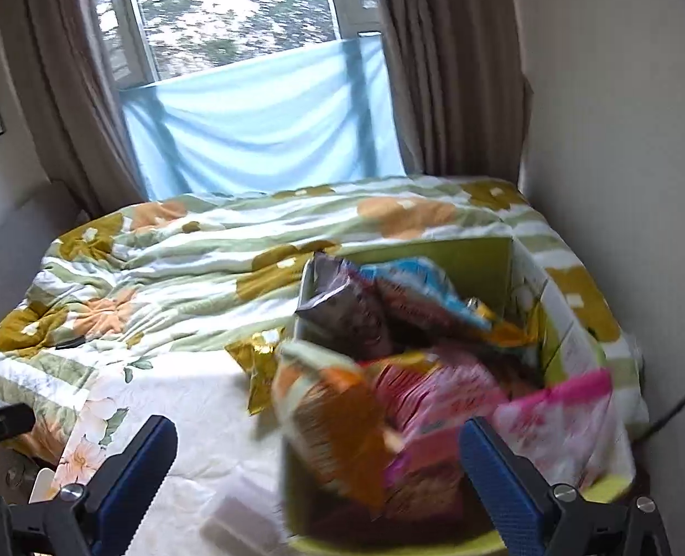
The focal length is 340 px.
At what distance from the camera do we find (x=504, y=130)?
123.6cm

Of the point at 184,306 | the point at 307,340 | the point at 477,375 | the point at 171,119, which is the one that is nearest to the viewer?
the point at 477,375

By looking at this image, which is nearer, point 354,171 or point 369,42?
point 369,42

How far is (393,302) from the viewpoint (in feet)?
0.993

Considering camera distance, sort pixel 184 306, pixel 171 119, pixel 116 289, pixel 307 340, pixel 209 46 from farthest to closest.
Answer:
1. pixel 171 119
2. pixel 209 46
3. pixel 116 289
4. pixel 184 306
5. pixel 307 340

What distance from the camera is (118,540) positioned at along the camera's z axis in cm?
5.0

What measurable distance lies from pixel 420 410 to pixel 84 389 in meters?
0.856

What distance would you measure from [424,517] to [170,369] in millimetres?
395

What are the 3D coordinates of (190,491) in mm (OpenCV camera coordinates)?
(-169, 236, 297)

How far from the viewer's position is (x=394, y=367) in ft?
0.814

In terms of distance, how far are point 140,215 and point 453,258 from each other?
1228 millimetres

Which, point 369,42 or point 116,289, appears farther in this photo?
point 369,42

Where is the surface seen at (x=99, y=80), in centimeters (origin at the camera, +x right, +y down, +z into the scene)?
(-99.0, -90.0, 98.5)

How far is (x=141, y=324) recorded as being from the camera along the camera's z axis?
2.624 feet

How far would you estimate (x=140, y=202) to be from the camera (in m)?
1.351

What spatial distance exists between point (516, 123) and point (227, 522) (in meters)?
1.571

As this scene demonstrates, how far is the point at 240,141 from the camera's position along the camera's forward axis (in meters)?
1.421

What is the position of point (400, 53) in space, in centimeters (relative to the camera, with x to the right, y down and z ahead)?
(22.9, -83.1, 103.7)

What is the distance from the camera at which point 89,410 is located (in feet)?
1.253

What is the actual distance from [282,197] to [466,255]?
96.0 centimetres

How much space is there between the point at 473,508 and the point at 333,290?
22.2 cm

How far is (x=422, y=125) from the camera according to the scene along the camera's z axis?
4.055 ft

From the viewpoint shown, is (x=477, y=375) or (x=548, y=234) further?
(x=548, y=234)
